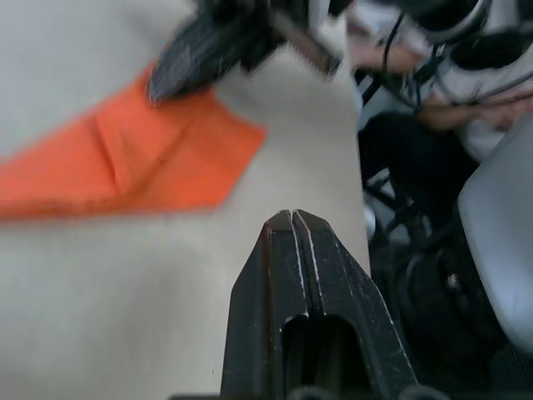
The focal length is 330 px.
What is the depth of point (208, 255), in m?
0.143
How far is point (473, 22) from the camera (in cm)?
25.6
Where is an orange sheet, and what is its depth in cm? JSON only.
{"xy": [130, 156], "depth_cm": 14.8}
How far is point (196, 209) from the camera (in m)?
0.153
